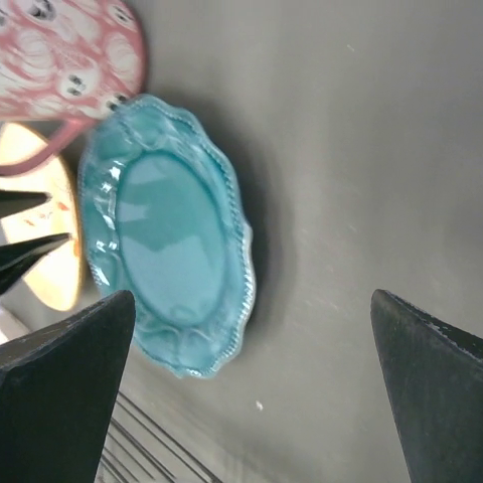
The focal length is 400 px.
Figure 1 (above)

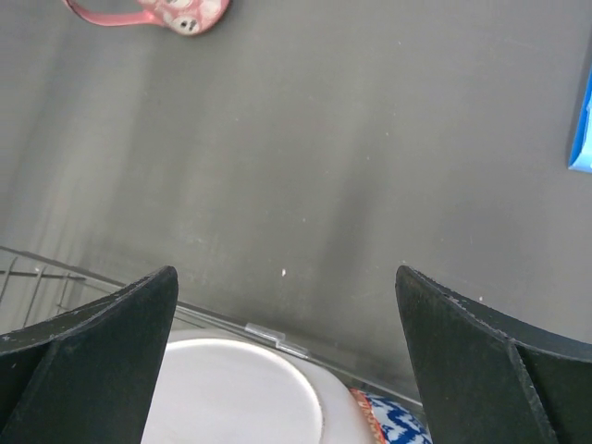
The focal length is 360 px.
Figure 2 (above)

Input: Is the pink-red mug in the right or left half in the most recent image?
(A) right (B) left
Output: B
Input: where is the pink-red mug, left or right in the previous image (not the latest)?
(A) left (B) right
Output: A
